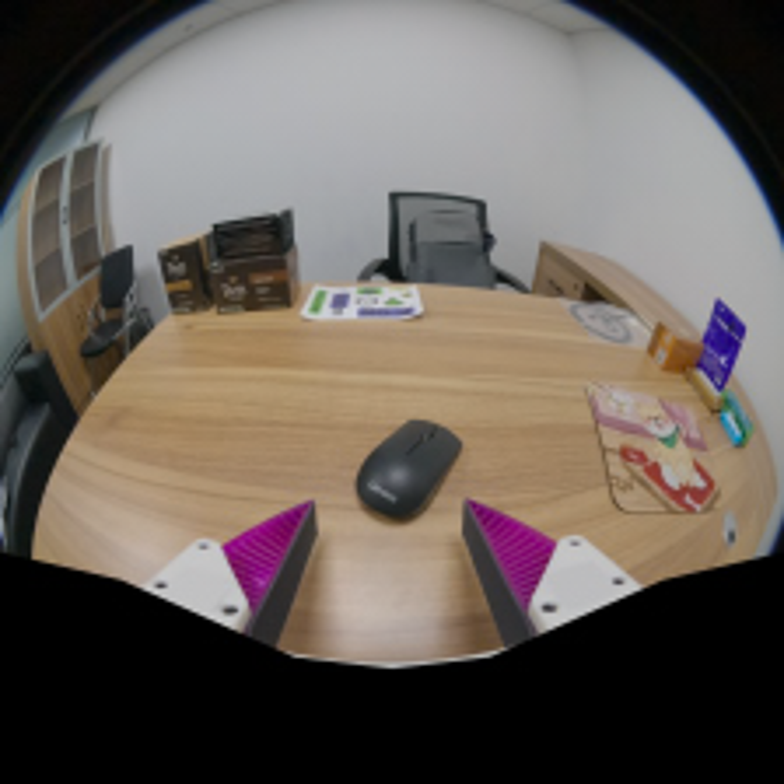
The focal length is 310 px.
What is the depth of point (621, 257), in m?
1.112
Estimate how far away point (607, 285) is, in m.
0.766
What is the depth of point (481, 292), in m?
0.578
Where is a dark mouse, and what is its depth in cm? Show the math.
Position in the image: (404, 470)
Endpoints: (378, 447), (436, 486)
Size in pixels = √((436 - 378)² + (486 - 447)²) = 70 px
Real size ≈ 5.5 cm
Distance = focal length · real size / size in pixels = 310 · 5.5 / 70 = 24.4 cm
